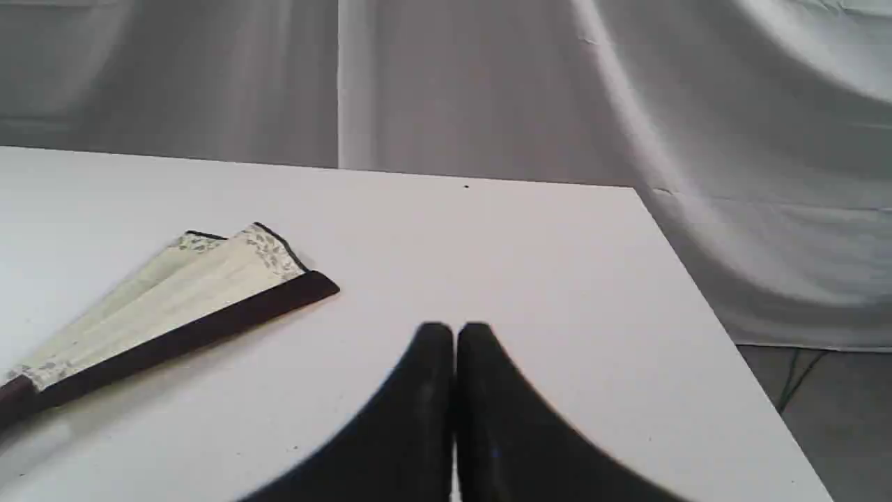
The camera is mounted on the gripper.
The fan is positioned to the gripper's left.
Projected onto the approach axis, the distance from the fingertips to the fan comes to 32.2 cm.
